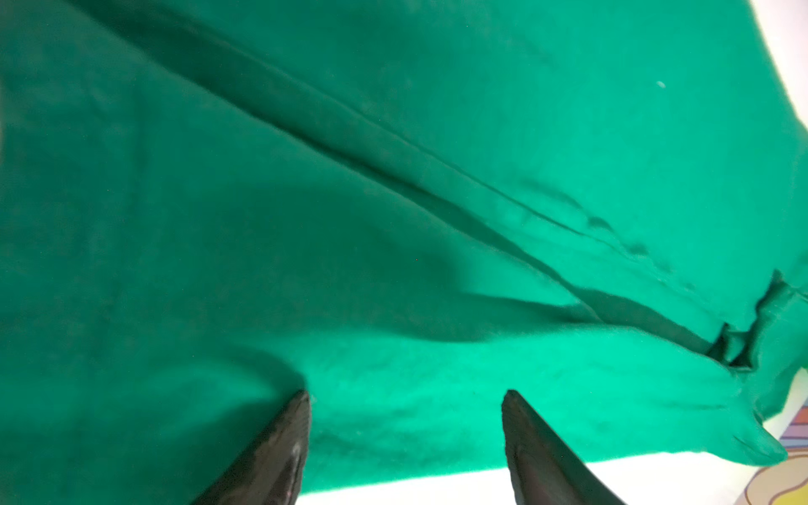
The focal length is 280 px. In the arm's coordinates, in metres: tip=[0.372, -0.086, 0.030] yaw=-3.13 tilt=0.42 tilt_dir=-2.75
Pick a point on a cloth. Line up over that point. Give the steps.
Cloth: pixel (410, 207)
Going straight down, the gripper lands at: (389, 384)
Error right in the picture: about 0.010 m
Error up in the picture: about 0.061 m
Picture right, in the arm's axes = (cos(yaw), sin(yaw)) = (cos(-3.13), sin(-3.13)) = (-1.000, -0.012)
Picture up, in the arm's axes = (-sin(yaw), cos(yaw)) = (0.012, -1.000)
Move = error right * picture right + error up * picture up = 0.010 * (-1.000, -0.012) + 0.061 * (0.012, -1.000) = (-0.009, -0.061) m
New position = tip + move = (0.372, -0.086) + (-0.009, -0.061) = (0.363, -0.147) m
Length of the move = sqrt((-0.009)^2 + (-0.061)^2) = 0.062 m
Lined up to begin with (within 0.02 m)? 0.062 >= 0.02, so no
